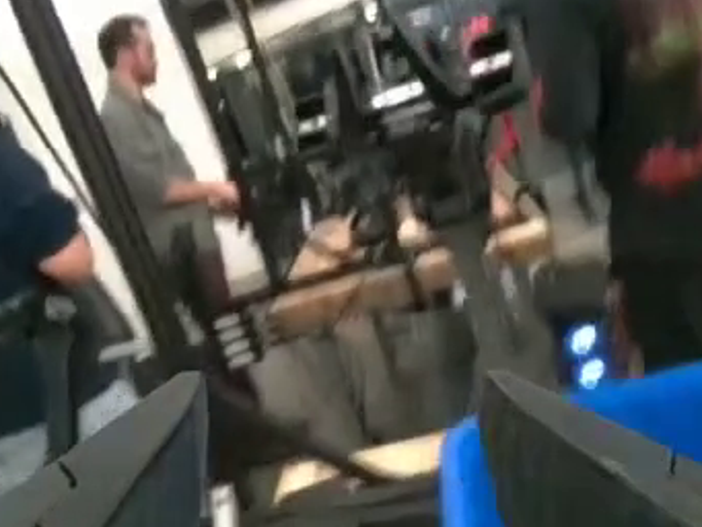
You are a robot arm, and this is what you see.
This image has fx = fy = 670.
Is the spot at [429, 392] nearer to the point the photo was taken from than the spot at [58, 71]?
No

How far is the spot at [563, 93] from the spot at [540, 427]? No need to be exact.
128 centimeters

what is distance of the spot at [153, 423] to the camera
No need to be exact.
8 centimeters

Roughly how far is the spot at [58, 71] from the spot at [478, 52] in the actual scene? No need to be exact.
45 centimeters

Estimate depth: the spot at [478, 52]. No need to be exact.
50 centimeters

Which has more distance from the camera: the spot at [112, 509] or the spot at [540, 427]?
The spot at [540, 427]

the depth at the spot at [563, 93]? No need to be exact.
127 centimeters

